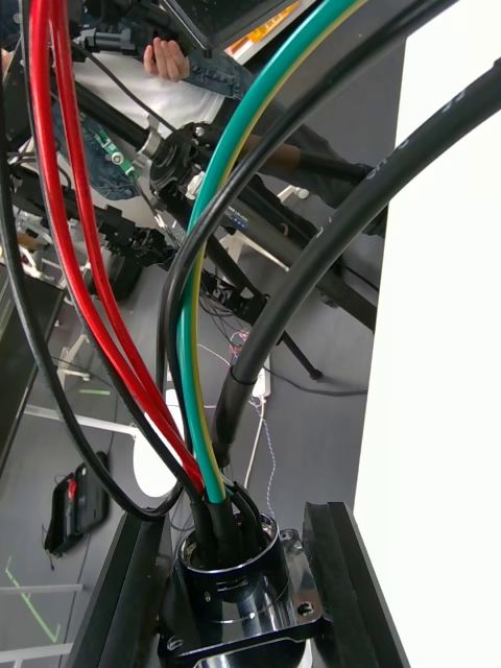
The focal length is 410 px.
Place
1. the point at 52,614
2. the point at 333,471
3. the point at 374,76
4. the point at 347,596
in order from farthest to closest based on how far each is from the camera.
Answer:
the point at 52,614 → the point at 374,76 → the point at 333,471 → the point at 347,596

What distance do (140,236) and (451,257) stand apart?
1.584 ft

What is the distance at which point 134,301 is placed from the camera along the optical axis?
11.898 feet

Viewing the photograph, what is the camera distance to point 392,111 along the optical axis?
68.44 inches

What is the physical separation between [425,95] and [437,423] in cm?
52.9

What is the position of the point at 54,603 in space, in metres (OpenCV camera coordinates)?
(-1.285, 1.818, 2.706)

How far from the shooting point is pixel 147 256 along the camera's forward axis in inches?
28.07

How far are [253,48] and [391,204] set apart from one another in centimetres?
254.7

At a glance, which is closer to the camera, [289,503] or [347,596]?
[347,596]

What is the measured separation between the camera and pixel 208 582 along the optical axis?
83 millimetres

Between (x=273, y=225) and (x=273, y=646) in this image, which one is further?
(x=273, y=225)

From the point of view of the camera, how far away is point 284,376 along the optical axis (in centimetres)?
193.1

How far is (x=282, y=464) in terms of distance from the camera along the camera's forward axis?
1760 millimetres

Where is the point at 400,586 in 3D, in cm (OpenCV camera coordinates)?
(17.0, 28.2, 45.0)

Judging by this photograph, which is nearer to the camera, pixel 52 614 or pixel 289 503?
pixel 289 503

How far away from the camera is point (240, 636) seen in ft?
0.247

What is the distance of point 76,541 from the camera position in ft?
9.142

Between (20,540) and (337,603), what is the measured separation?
427.0cm

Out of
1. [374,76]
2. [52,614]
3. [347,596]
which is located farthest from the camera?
[52,614]

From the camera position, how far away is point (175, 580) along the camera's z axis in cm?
8.6

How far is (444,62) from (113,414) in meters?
2.956

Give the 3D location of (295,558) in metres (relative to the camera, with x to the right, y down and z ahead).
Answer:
(0.011, 0.051, 0.091)

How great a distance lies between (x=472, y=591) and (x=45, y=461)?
3884 millimetres
